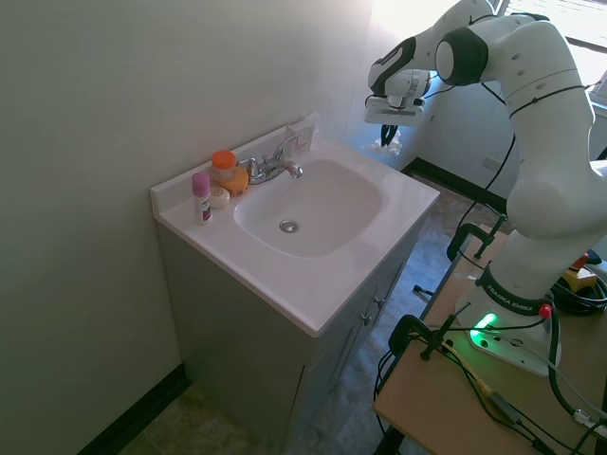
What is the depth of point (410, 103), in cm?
120.1
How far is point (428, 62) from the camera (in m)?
0.892
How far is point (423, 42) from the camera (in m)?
0.876
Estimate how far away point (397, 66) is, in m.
0.953
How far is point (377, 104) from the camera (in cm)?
121.5
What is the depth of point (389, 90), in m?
1.068
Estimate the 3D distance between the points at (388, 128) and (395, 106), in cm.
8.6
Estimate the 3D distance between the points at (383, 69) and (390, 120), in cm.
25.7
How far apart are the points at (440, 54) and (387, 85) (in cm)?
21.2
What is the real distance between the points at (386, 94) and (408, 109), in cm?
18.2
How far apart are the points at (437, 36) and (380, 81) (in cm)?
22.0
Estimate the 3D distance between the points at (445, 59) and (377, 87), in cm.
23.6
